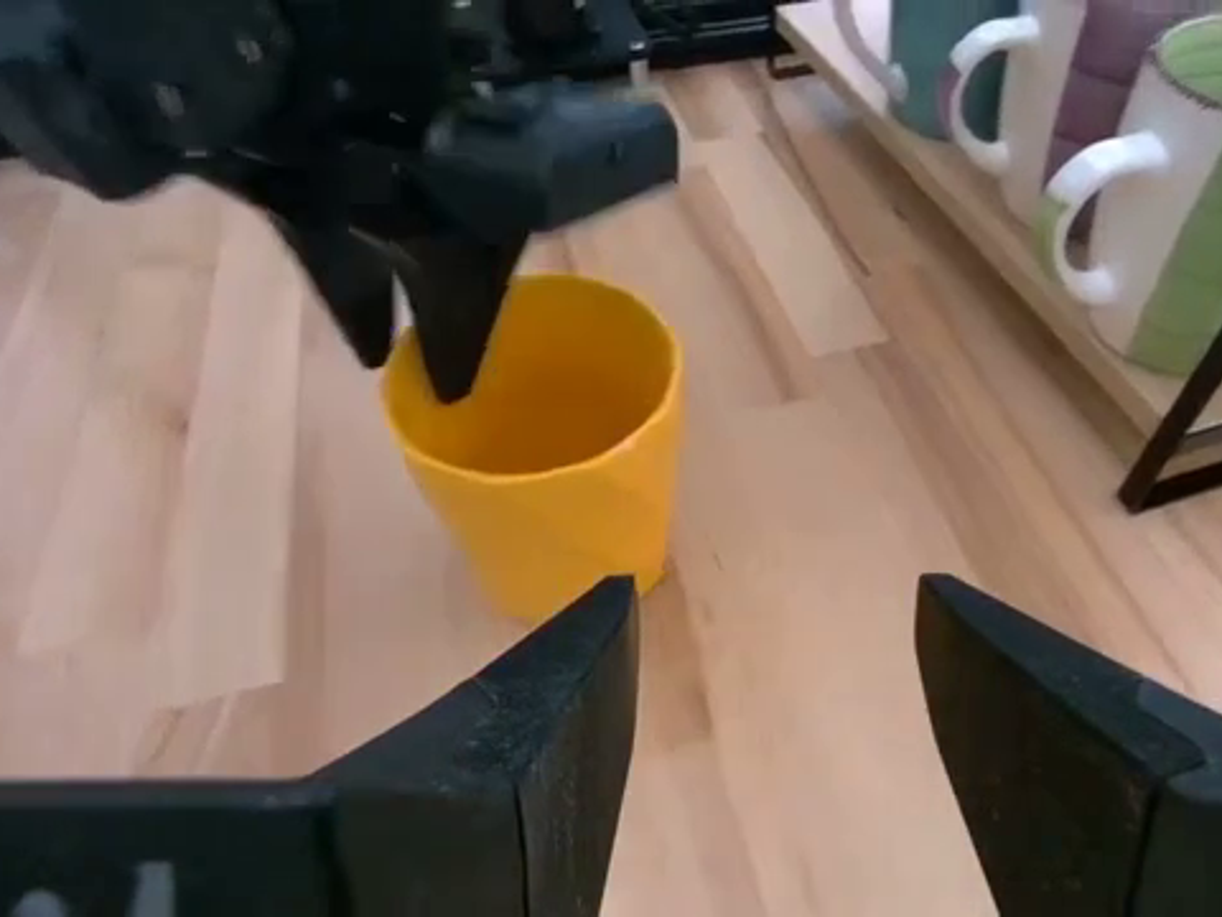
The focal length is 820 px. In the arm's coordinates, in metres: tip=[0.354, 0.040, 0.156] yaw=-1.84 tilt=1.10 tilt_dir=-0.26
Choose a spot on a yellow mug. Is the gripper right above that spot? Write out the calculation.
Yellow mug: pixel (538, 439)
Spot straight below the gripper: below the image
Offset right in the image ~ -0.076 m
Offset up in the image ~ 0.148 m
Image right, in the arm's axes = (cos(yaw), sin(yaw)) = (cos(-1.84), sin(-1.84)) = (-0.266, -0.964)
Image up, in the arm's axes = (-sin(yaw), cos(yaw)) = (0.964, -0.266)
Move = offset right * image right + offset up * image up = -0.076 * (-0.266, -0.964) + 0.148 * (0.964, -0.266) = (0.163, 0.034) m
Target = tip + move = (0.354, 0.040) + (0.163, 0.034) = (0.517, 0.074) m
Length of the move = sqrt(0.163**2 + 0.034**2) = 0.167 m
Lined up (within 0.02 m)? 0.167 >= 0.02, so no
